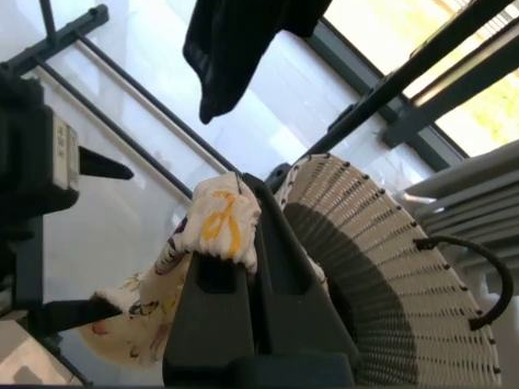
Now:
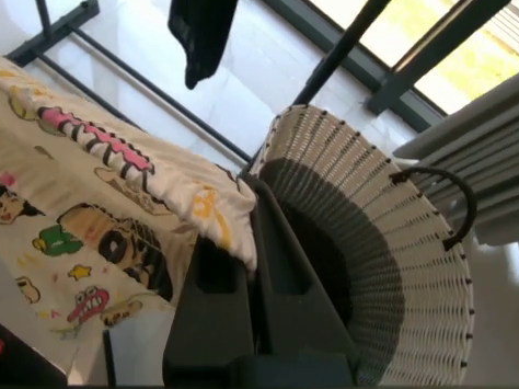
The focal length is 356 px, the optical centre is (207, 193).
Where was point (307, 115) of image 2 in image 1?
[327, 165]
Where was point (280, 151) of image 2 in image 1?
[294, 197]
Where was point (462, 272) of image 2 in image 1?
[490, 358]
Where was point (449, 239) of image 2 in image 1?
[476, 319]
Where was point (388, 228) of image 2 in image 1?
[404, 291]
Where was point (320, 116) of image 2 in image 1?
[341, 167]
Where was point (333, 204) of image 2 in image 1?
[345, 254]
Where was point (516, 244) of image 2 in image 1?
out of view
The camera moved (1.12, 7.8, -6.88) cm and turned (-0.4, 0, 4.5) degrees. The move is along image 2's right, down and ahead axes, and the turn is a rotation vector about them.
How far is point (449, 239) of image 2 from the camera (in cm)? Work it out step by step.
Same point in image 1: (476, 319)
Lens distortion: small
Without the rotation = (476, 319) rotated by (0.4, 0, -4.5) degrees = (484, 295)
Disparity in y = 295 - 239 = 56 px
Pixels from centre = 295 - 193 = 102 px
Depth = (focal length × move down - pixels from centre × move ahead) / disparity = (356 × 7.8 - 102 × (-6.88)) / 56 = (2776.8 - (-701.76)) / 56 = 3478.56 / 56 = 62.1 cm
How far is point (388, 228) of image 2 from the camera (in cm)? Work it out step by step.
Same point in image 1: (404, 291)
Lens distortion: small
Without the rotation = (404, 291) rotated by (0.4, 0, -4.5) degrees = (411, 273)
Disparity in y = 273 - 228 = 45 px
Pixels from centre = 273 - 193 = 80 px
Depth = (focal length × move down - pixels from centre × move ahead) / disparity = (356 × 7.8 - 80 × (-6.88)) / 45 = (2776.8 - (-550.4)) / 45 = 3327.2 / 45 = 73.9 cm
